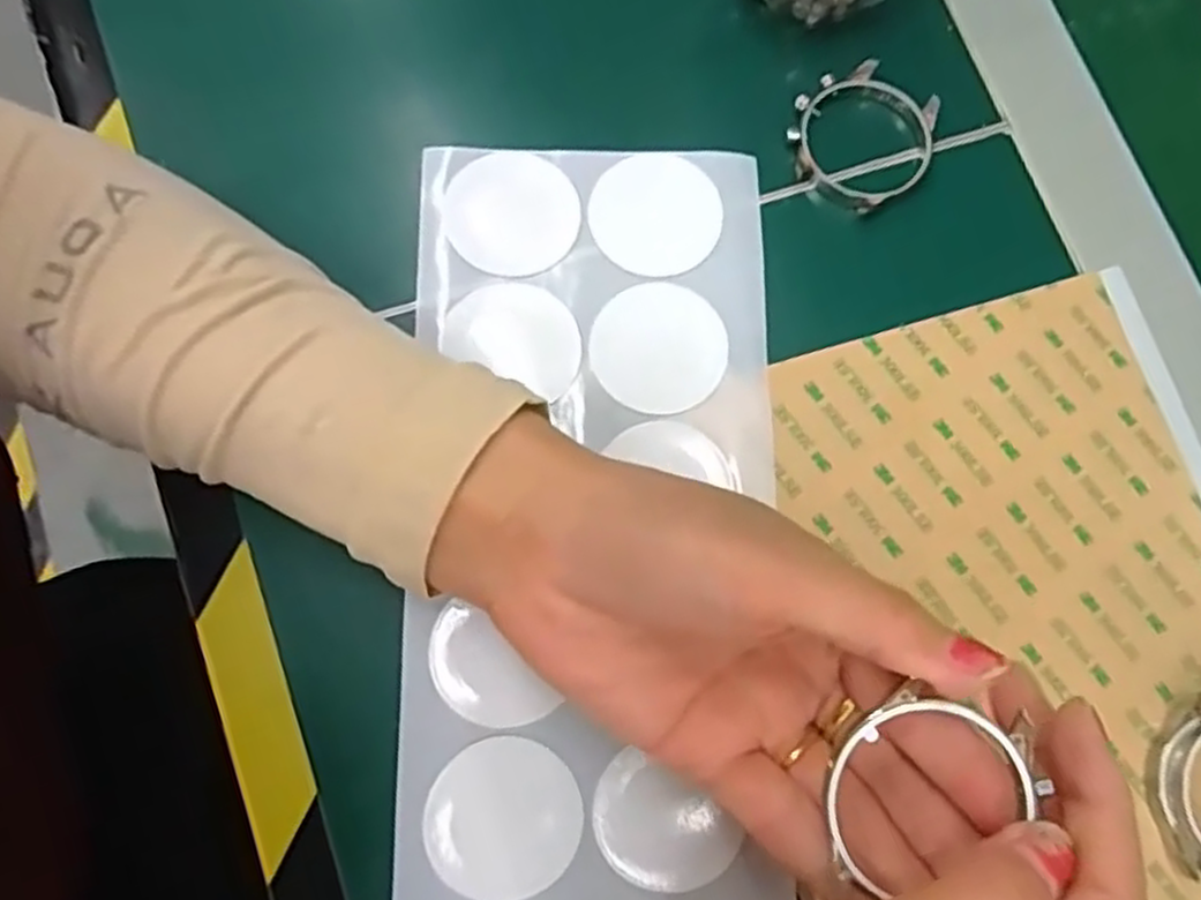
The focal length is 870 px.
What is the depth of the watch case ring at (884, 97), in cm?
29.8
